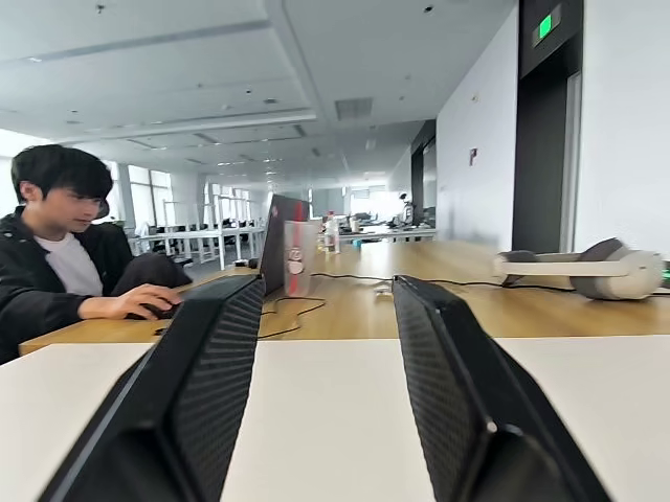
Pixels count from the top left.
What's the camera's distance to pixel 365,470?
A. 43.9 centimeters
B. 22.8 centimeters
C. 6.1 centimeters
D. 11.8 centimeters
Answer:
B
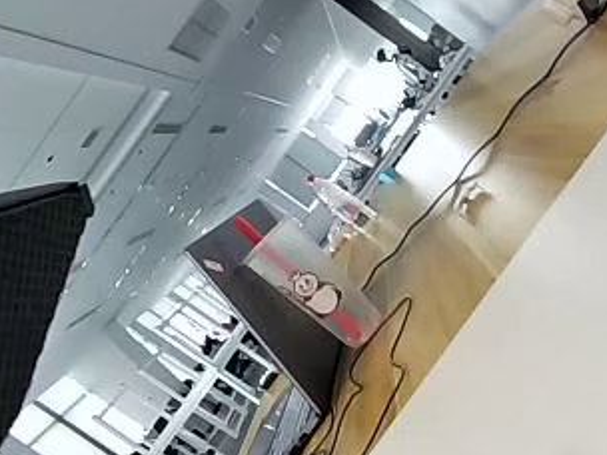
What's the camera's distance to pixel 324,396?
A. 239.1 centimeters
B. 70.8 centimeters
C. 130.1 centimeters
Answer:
B
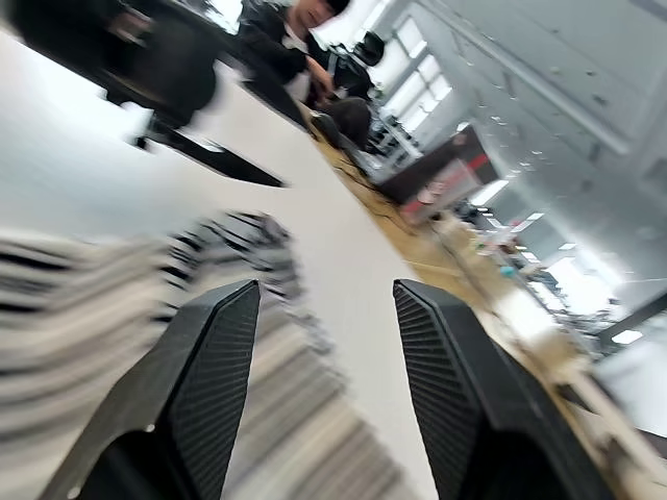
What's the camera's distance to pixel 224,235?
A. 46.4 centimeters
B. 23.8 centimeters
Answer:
B
